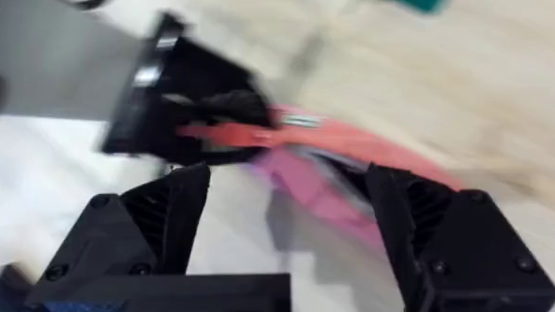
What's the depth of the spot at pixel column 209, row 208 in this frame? It's roughly 0.39 m from the lens.
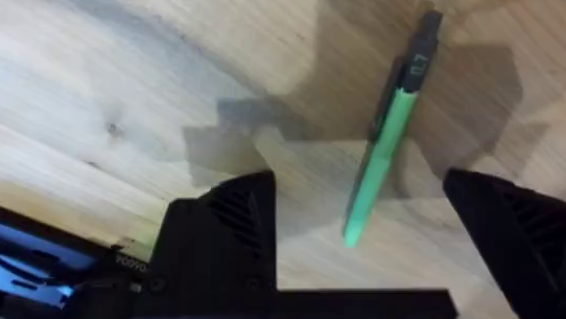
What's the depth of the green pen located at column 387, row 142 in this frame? It's roughly 0.19 m from the lens.
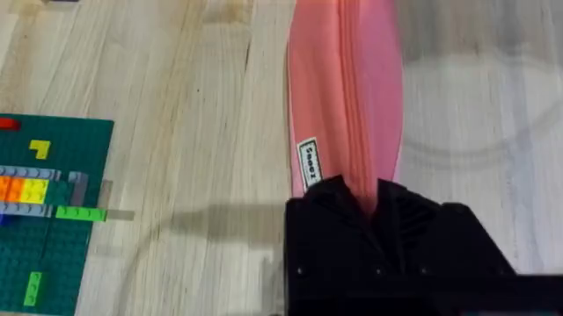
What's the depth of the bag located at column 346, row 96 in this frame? It's roughly 0.19 m from the lens.
